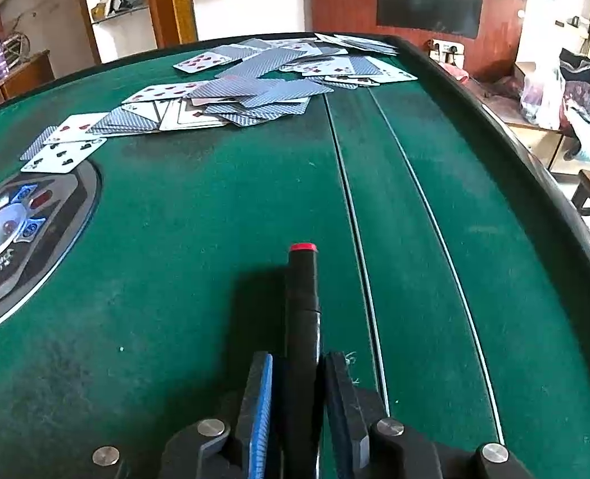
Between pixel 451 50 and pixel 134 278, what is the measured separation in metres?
1.734

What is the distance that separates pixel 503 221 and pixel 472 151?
8.0cm

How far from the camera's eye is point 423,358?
0.129m

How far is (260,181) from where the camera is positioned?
0.214 m

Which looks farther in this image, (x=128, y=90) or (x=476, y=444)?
(x=128, y=90)

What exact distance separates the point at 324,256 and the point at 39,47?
1.911 m

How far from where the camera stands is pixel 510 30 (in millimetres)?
1263

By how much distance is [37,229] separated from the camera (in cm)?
19.7

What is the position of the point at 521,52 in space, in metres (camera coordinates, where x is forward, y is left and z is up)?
(1.338, -1.178, 1.025)

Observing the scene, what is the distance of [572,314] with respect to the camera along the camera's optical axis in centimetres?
13.5

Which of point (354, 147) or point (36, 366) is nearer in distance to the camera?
point (36, 366)

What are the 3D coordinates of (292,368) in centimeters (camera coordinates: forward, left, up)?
(11.2, 0.1, -4.4)

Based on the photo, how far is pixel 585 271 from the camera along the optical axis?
0.145 metres

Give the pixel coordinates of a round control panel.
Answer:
(3, 238)

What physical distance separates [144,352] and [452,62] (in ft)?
5.798

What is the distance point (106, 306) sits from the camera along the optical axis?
15.2 cm

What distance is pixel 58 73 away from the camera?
4.275 ft
